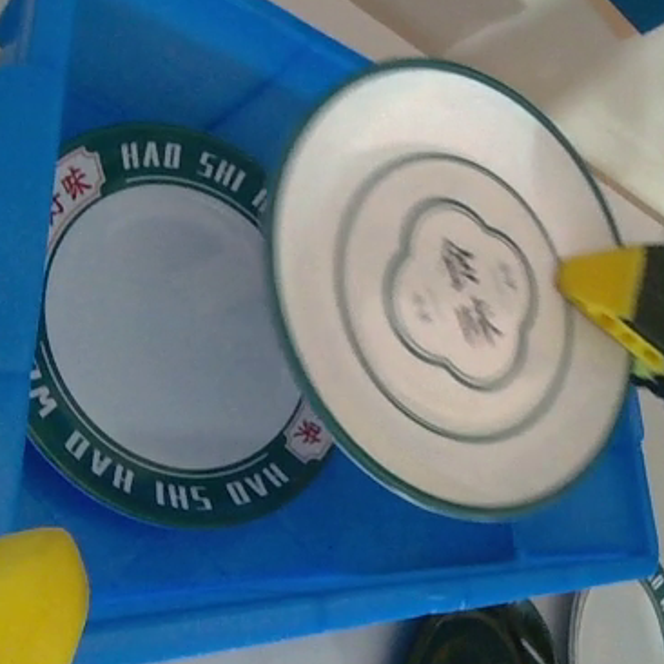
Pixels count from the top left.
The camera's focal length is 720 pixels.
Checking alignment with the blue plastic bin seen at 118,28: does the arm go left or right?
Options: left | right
left
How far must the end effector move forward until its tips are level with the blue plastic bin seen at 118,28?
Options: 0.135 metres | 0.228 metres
0.228 metres
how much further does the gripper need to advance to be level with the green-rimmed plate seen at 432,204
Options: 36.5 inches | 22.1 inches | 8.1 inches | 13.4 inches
8.1 inches
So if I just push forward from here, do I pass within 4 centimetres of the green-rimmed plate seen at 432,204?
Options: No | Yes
Yes
